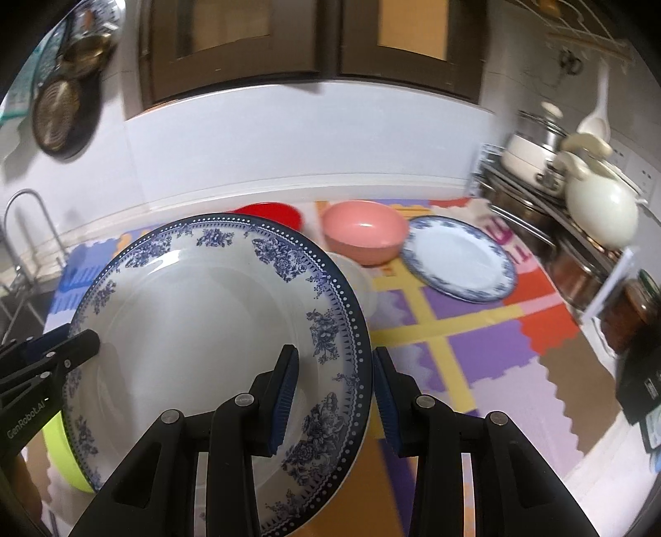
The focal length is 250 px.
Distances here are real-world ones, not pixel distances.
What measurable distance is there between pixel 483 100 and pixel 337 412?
0.698 metres

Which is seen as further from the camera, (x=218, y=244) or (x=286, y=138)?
(x=286, y=138)

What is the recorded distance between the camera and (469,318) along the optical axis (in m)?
0.301

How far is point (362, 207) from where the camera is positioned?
0.398 m

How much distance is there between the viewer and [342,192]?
48.1 cm

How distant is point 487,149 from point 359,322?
1.820ft

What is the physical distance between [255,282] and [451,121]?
1.708ft

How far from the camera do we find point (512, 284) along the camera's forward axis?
0.333 metres

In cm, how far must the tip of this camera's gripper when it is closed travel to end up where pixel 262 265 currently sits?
7.2

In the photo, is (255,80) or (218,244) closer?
(218,244)

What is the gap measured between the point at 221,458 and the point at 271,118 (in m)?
0.465

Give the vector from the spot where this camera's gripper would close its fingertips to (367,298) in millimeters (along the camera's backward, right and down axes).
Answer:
(-129, 32, -22)

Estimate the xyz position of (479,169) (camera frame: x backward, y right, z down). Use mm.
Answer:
(-469, 327, -260)

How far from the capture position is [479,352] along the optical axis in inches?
10.39

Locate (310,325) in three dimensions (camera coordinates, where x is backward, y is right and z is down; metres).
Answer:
(-0.131, -0.012, 0.021)

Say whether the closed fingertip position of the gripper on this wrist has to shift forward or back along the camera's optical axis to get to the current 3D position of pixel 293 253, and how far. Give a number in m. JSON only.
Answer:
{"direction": "forward", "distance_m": 0.023}

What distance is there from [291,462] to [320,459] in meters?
0.014

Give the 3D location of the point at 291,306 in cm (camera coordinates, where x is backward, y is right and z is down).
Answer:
(-14.0, -2.4, 1.2)

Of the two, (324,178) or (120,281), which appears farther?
(324,178)

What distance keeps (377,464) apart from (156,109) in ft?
1.944

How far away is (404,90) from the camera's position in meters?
0.363

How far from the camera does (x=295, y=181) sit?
46.2 cm

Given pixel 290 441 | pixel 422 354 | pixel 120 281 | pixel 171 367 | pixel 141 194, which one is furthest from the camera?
pixel 141 194

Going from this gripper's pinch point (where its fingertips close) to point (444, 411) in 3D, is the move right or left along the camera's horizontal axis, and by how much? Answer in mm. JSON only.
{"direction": "right", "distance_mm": 34}

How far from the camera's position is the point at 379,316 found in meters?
0.302

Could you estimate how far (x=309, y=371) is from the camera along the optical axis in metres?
0.119

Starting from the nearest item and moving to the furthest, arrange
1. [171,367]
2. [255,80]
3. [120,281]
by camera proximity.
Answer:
[171,367] < [120,281] < [255,80]
